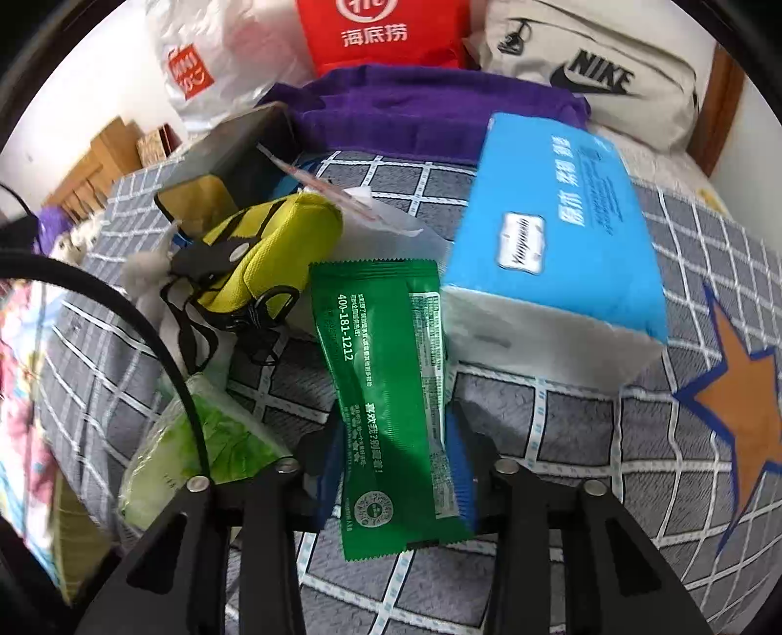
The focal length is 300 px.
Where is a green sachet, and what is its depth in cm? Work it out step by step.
Position in the image: (386, 391)
Endpoints: (340, 411), (443, 398)
Size in pixels = sqrt((443 - 340)**2 + (411 - 398)**2) = 104 px
Actual size ~ 3.9 cm
Distance from the camera = focal length * actual size / size in pixels = 300 * 3.9 / 104 = 11.2 cm
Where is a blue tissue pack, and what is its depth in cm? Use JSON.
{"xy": [562, 235], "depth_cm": 9.3}
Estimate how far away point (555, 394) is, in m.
0.120
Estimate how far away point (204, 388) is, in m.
0.095
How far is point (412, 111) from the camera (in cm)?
26.1
